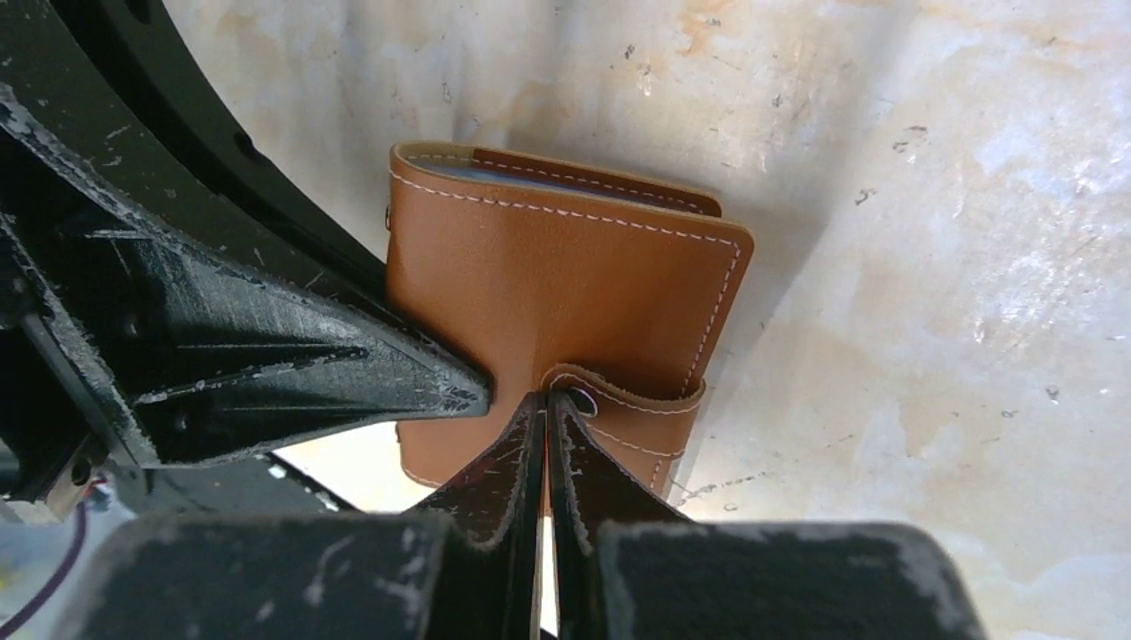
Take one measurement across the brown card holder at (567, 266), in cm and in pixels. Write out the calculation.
True span: about 7.4 cm
Edge pixels: (405, 312), (721, 327)
Apparent span = sqrt((721 - 405)^2 + (327 - 312)^2) = 316 px
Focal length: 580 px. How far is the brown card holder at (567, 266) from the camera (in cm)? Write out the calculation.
Distance = focal length * true span / apparent span = 580 * 7.4 / 316 = 13.6 cm
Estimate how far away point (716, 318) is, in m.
0.13
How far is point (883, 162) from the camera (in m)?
0.12
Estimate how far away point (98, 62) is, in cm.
10.3
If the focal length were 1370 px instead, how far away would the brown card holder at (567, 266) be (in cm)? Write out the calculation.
Distance = focal length * true span / apparent span = 1370 * 7.4 / 316 = 32.1 cm
